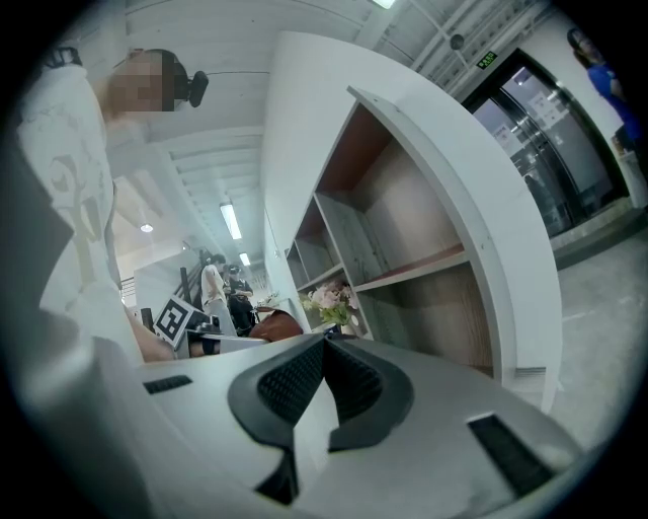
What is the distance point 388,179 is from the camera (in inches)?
13.22

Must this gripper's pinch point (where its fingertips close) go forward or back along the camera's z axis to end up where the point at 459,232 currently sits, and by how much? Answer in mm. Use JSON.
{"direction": "forward", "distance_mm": 29}

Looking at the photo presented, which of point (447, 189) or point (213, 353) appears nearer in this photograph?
point (447, 189)

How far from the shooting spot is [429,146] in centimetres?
18.5

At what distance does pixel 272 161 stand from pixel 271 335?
1.533m

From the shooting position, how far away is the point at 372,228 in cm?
42.7

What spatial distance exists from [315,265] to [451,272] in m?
0.512

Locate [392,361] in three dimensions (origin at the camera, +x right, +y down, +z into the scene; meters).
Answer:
(0.035, 0.054, 0.066)

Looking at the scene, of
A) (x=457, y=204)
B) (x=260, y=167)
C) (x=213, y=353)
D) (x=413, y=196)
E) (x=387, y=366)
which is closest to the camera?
(x=387, y=366)

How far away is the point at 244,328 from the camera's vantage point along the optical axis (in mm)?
1882

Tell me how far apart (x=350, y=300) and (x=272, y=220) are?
164.9cm

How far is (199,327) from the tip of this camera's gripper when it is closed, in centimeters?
21.0

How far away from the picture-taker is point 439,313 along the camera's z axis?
0.293 m

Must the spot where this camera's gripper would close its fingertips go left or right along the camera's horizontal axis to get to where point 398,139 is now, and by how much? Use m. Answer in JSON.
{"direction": "right", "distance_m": 0.104}

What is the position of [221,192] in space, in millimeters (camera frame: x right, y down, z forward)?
(-1658, -1032, 2071)

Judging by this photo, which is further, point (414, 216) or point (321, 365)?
point (414, 216)

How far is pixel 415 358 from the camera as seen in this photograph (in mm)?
66

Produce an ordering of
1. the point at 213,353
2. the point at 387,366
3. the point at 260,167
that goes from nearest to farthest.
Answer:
1. the point at 387,366
2. the point at 213,353
3. the point at 260,167

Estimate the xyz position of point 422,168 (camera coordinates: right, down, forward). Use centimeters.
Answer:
(11.8, -10.6, 15.1)

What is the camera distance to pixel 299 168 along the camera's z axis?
81.1 cm

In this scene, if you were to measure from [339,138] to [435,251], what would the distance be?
0.988ft

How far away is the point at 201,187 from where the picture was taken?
1.805 meters

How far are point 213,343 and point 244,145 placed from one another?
2213 mm

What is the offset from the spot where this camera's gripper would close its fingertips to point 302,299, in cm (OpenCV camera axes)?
(-9.1, 13.3, 53.8)

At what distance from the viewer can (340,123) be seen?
0.407 meters

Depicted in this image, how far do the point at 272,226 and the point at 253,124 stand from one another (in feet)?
4.037

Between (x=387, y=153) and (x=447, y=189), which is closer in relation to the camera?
(x=447, y=189)
